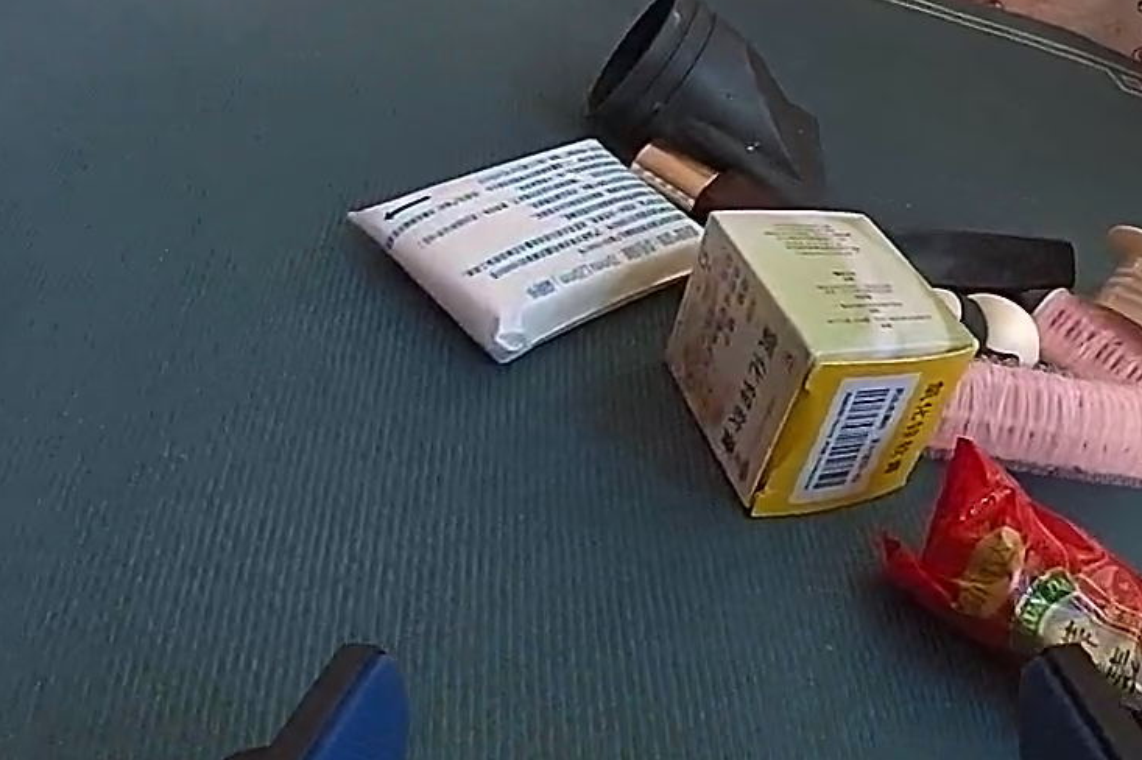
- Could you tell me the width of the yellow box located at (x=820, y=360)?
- Probably around 70 mm.
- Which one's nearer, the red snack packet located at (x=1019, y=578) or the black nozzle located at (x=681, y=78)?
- Looks like the red snack packet.
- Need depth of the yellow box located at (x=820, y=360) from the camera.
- Roughly 179 mm.
